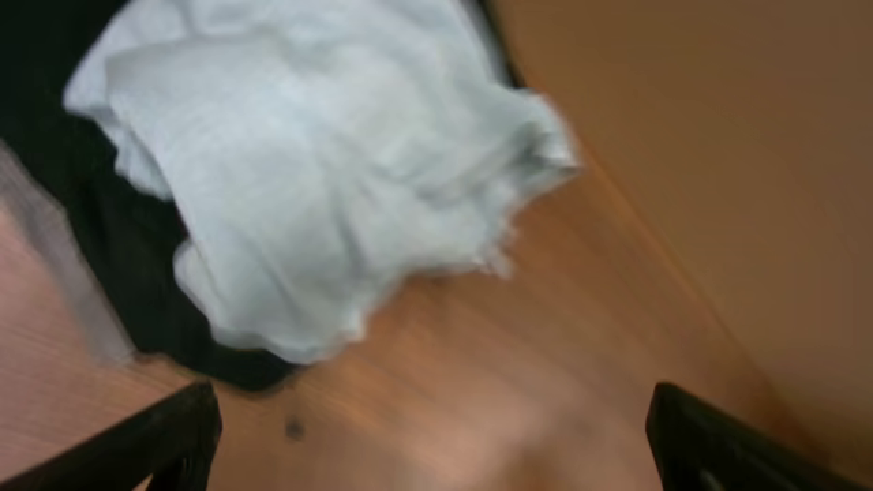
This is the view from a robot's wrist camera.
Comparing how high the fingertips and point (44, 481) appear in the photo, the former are higher.
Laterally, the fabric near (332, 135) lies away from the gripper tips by 38 millimetres left.
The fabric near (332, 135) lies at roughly 161 millimetres from the camera.
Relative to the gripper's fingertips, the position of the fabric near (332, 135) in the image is higher.
